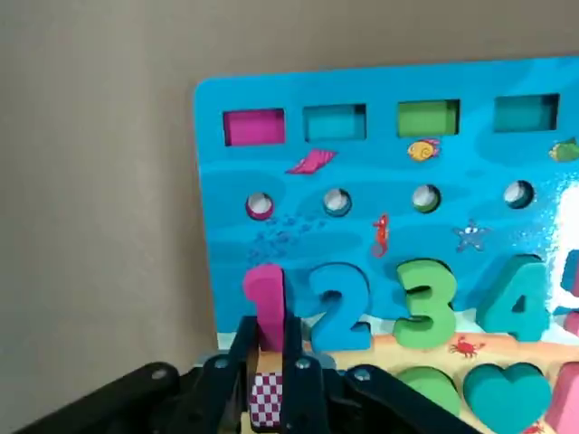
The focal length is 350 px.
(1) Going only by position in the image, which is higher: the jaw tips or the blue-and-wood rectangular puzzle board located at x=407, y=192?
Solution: the blue-and-wood rectangular puzzle board located at x=407, y=192
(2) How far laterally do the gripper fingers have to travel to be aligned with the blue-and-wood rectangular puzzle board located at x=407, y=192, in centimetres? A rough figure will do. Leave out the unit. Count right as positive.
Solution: 6
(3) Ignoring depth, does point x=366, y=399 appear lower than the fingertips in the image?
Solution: yes
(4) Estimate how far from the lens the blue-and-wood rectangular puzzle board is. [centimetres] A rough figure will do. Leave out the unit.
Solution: 15
